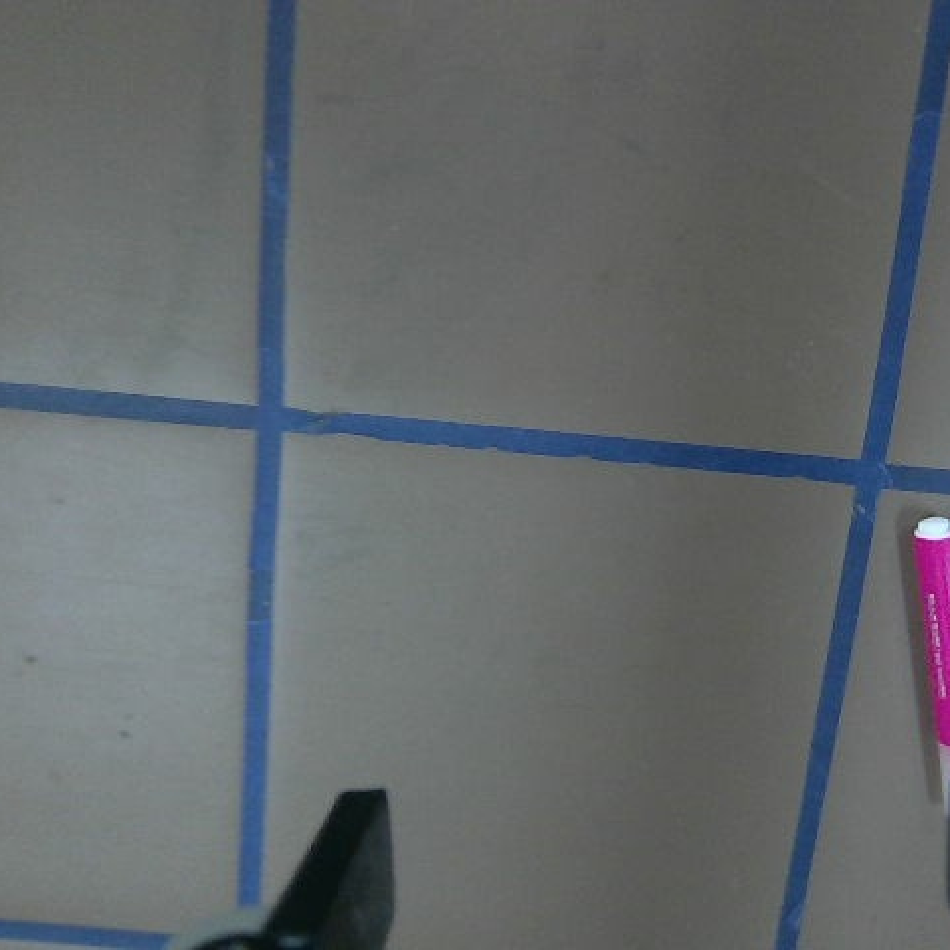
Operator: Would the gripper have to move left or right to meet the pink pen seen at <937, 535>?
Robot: right
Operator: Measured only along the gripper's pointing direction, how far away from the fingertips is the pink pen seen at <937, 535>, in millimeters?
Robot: 208
